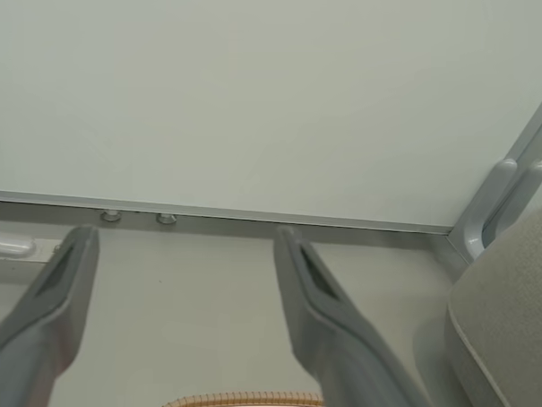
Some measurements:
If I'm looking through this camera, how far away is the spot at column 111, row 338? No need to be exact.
The depth is 58 cm.
